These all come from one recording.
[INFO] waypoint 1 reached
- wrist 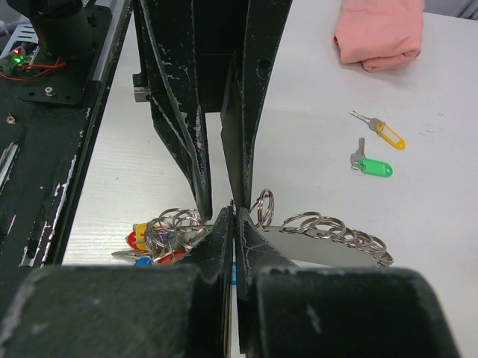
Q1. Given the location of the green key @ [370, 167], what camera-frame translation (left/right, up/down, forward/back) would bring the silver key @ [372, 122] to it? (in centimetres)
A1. left: 2.2 centimeters, down: 6.6 centimeters and back: 4.3 centimeters

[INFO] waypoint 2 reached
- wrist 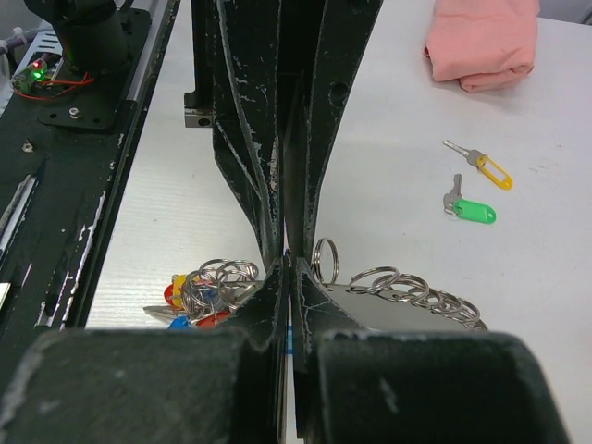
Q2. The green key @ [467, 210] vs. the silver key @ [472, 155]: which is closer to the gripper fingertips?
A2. the green key

